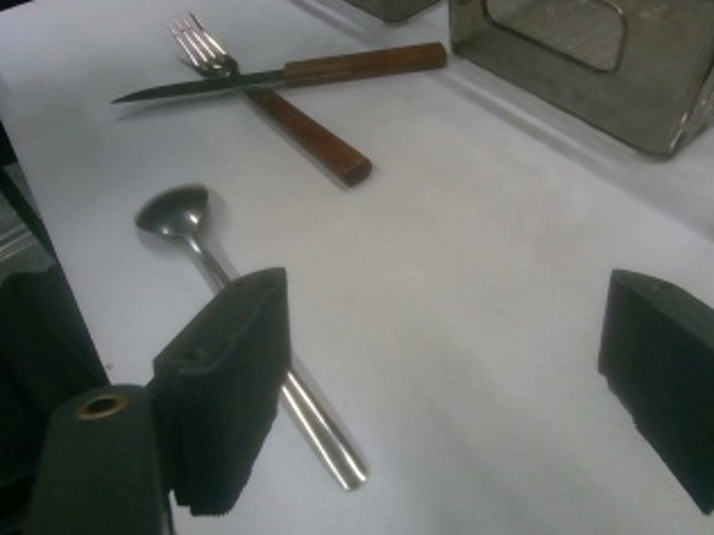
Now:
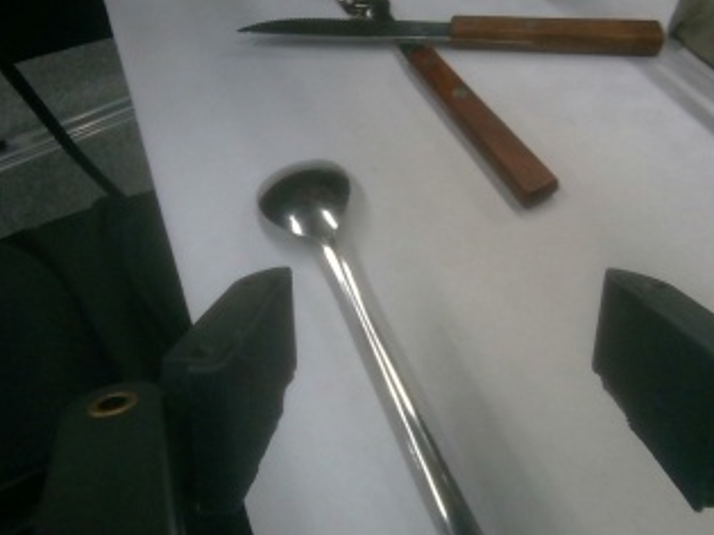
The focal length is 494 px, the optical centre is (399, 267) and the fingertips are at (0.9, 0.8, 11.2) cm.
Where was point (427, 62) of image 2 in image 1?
[268, 100]
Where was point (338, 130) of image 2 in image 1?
[201, 160]
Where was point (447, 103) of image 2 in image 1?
[286, 125]
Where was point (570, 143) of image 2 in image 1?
[382, 137]
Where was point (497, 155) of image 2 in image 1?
[326, 154]
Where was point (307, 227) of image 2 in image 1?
[173, 227]
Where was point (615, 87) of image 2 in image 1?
[415, 93]
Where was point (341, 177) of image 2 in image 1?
[202, 191]
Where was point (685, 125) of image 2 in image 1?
[467, 109]
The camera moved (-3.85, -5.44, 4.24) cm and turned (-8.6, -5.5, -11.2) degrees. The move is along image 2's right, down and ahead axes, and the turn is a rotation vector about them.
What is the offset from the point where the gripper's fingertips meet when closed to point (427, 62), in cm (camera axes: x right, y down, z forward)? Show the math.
In image 1: (268, 100)
Lens distortion: small
With the camera's turn undone = (268, 100) rotated by (8.6, 5.5, 11.2) degrees = (354, -3)
Disparity in x = 354 − 427 = -73 px
Pixels from centre = 354 − 399 = -45 px
Depth = (focal length × move right − pixels from centre × move ahead) ÷ disparity = (494 × (-3.85) − (-45) × 4.24) ÷ (-73) = (-1901.9 − (-190.8)) ÷ (-73) = -1711.1 ÷ (-73) = 23.4 cm
Right of the camera = (x − centre x) × depth ÷ focal length = (427 − 399) × 23.4 ÷ 494 = 1.3 cm
Down from the camera = (y − centre y) × depth ÷ focal length = (62 − 267) × 23.4 ÷ 494 = -9.7 cm
Offset = (right, down, depth) − fingertips = (1.3, -9.7, 23.4) − (0.9, 0.8, 11.2) = (0.4, -10.5, 12.2) cm
Is that point where the fingertips would close? no
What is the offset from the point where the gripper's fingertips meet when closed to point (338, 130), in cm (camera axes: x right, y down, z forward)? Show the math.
In image 1: (201, 160)
Lens distortion: small
With the camera's turn undone = (201, 160) rotated by (8.6, 5.5, 11.2) degrees = (277, 51)
Disparity in y = 51 − 130 = -79 px
Pixels from centre = 51 − 267 = -216 px
Depth = (focal length × move down − pixels from centre × move ahead) ÷ disparity = (494 × (-5.44) − (-216) × 4.24) ÷ (-79) = (-2687.36 − (-915.84)) ÷ (-79) = -1771.52 ÷ (-79) = 22.4 cm
Right of the camera = (x − centre x) × depth ÷ focal length = (338 − 399) × 22.4 ÷ 494 = -2.8 cm
Down from the camera = (y − centre y) × depth ÷ focal length = (130 − 267) × 22.4 ÷ 494 = -6.2 cm
Offset = (right, down, depth) − fingertips = (-2.8, -6.2, 22.4) − (0.9, 0.8, 11.2) = (-3.7, -7.0, 11.2) cm
Is that point where the fingertips would close? no
